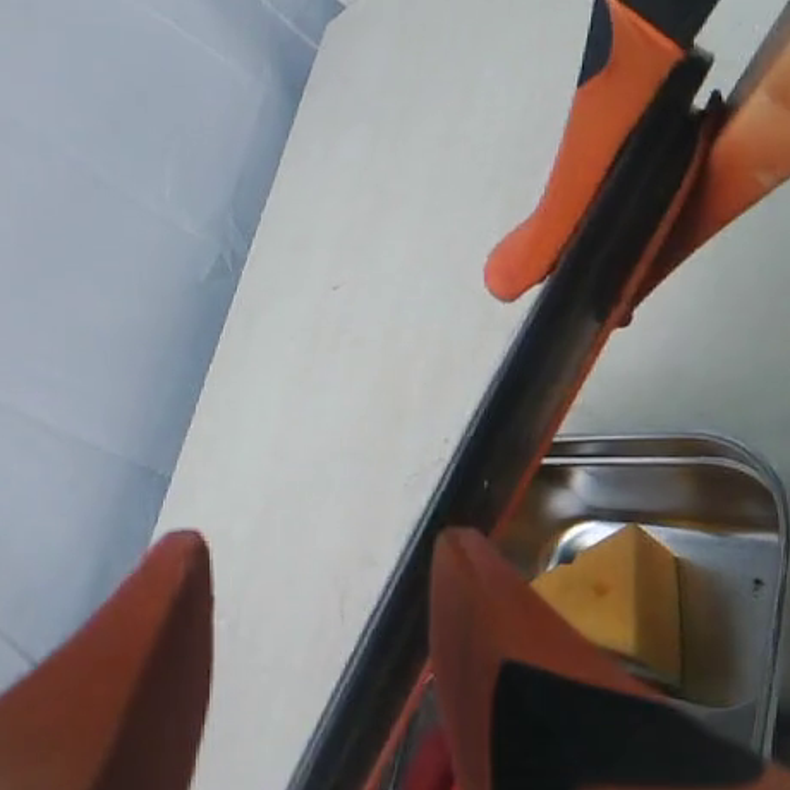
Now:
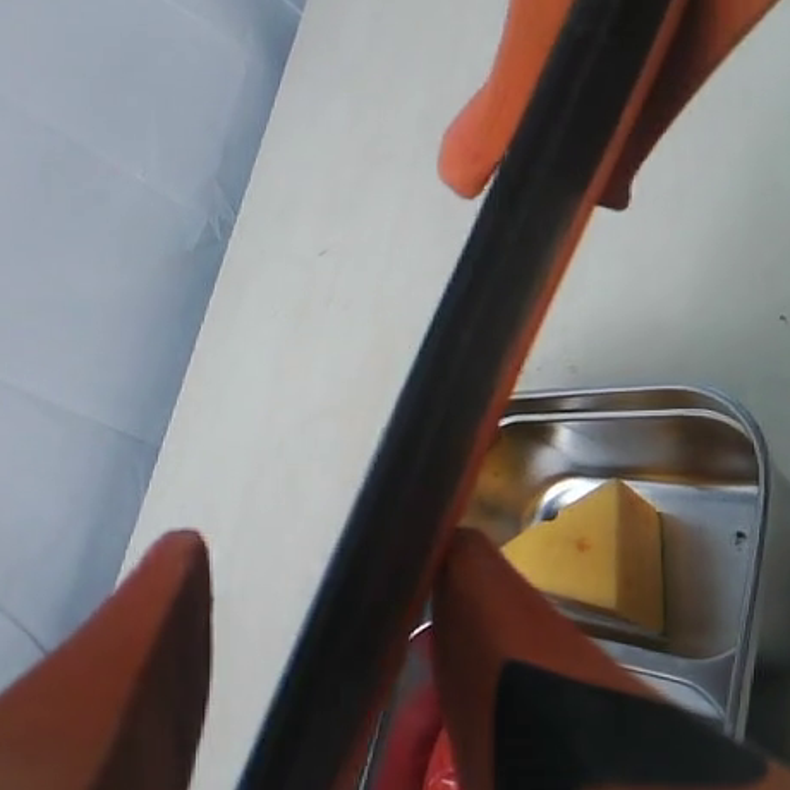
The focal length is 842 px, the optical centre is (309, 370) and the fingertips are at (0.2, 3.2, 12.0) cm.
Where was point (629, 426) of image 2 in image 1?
[646, 472]
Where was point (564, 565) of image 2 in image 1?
[581, 610]
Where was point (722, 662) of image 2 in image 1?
[743, 710]
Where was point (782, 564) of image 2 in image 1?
out of view
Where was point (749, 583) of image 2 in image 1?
[770, 633]
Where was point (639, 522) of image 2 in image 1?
[657, 568]
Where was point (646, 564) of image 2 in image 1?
[664, 610]
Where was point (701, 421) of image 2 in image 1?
[720, 470]
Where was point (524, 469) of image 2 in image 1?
[540, 512]
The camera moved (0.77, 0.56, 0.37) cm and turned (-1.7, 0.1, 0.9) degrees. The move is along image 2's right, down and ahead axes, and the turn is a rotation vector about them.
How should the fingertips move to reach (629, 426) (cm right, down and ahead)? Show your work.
Match in image 1: (646, 472)
Lens distortion: small
Without the rotation = (646, 472) rotated by (1.7, -0.1, -0.9) degrees = (645, 441)
Disparity in x = 645 - 629 = 16 px
Pixels from centre = 645 - 309 = 336 px
Depth = (focal length * move right - pixels from centre * move ahead) / disparity = (842 * 0.77 - 336 * 0.37) / 16 = (648.34 - 124.32) / 16 = 524.02 / 16 = 32.8 cm
Right of the camera = (x - centre x) * depth / focal length = (629 - 309) * 32.8 / 842 = 12.5 cm
Down from the camera = (y - centre y) * depth / focal length = (426 - 370) * 32.8 / 842 = 2.2 cm
From the fingertips = (right, down, depth) - fingertips = (12.5, 2.2, 32.8) - (0.2, 3.2, 12.0) = (12.3, -1.0, 20.8) cm
Would closing now pinch that exact spot? no
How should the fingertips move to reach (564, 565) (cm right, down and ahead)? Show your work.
Match in image 1: (581, 610)
Lens distortion: small
Without the rotation = (581, 610) rotated by (1.7, -0.1, -0.9) degrees = (581, 579)
Disparity in x = 581 - 564 = 17 px
Pixels from centre = 581 - 309 = 272 px
Depth = (focal length * move right - pixels from centre * move ahead) / disparity = (842 * 0.77 - 272 * 0.37) / 17 = (648.34 - 100.64) / 17 = 547.7 / 17 = 32.2 cm
Right of the camera = (x - centre x) * depth / focal length = (564 - 309) * 32.2 / 842 = 9.8 cm
Down from the camera = (y - centre y) * depth / focal length = (565 - 370) * 32.2 / 842 = 7.5 cm
From the fingertips = (right, down, depth) - fingertips = (9.8, 7.5, 32.2) - (0.2, 3.2, 12.0) = (9.6, 4.3, 20.2) cm
Would closing now pinch that exact spot? no
